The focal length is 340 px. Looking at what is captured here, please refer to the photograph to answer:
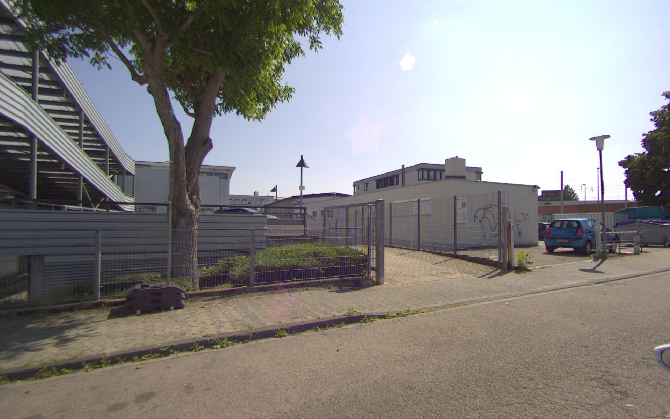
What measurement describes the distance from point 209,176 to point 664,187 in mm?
53143

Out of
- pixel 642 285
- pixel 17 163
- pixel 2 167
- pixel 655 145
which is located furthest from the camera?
pixel 655 145

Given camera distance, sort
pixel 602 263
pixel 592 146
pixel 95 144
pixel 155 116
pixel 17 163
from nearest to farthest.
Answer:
pixel 155 116
pixel 602 263
pixel 592 146
pixel 17 163
pixel 95 144

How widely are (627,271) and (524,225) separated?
980 centimetres

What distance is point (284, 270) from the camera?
7405 millimetres

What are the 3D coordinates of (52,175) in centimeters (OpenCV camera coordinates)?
(-1462, -179, 1765)

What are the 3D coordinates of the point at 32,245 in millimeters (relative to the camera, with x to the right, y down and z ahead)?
(-7607, 802, 8560)

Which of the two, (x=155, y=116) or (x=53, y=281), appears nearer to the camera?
(x=155, y=116)

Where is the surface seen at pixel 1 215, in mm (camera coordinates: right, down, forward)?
(-8139, 90, 8317)

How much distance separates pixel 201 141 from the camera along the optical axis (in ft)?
27.2

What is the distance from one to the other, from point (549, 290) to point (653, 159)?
27.4 meters

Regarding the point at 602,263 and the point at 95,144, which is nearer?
the point at 602,263

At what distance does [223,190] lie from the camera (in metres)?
60.3

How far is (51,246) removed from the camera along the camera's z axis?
8743 millimetres

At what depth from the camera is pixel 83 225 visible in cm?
906

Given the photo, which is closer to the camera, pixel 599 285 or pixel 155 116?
pixel 155 116

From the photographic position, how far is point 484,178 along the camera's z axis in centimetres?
1845

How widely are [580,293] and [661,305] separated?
1284 millimetres

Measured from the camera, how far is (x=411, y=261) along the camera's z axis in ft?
37.3

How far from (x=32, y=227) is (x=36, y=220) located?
0.62 ft

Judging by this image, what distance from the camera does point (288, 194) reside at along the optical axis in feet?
168

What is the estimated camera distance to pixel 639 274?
9.50m

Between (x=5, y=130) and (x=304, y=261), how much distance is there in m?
12.3
